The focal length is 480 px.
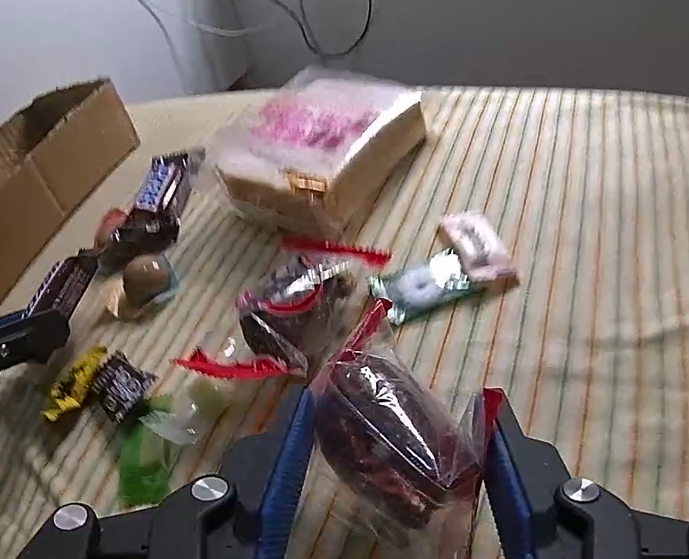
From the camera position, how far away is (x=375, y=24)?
2.008 ft

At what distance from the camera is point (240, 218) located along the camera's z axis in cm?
26.1

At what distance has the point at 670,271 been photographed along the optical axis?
0.168 meters

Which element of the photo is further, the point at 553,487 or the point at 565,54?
the point at 565,54

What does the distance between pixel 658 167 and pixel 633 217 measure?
46mm

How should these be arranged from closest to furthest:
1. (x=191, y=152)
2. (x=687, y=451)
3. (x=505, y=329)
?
1. (x=687, y=451)
2. (x=505, y=329)
3. (x=191, y=152)

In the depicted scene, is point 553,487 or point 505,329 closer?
point 553,487

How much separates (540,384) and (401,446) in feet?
0.247

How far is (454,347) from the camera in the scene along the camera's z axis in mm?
175

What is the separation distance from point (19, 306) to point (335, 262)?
23.0 centimetres

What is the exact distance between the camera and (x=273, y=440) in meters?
0.094

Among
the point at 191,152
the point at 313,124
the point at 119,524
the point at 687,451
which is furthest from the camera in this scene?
the point at 191,152

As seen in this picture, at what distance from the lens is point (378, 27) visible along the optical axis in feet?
2.016

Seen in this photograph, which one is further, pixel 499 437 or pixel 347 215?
pixel 347 215

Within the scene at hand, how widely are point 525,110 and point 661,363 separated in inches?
7.19

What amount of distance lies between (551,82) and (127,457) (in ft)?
2.094

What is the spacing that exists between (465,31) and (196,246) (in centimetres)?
50.5

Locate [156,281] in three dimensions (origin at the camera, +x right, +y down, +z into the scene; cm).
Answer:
(-9.6, 0.1, 23.1)

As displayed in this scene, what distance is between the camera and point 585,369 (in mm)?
153

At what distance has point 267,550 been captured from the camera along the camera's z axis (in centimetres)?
7.0

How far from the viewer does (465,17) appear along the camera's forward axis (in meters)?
0.550

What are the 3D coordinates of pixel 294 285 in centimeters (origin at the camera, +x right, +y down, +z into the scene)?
(-1.8, 0.2, 17.5)

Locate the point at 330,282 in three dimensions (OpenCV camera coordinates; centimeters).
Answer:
(-0.5, 0.1, 17.6)
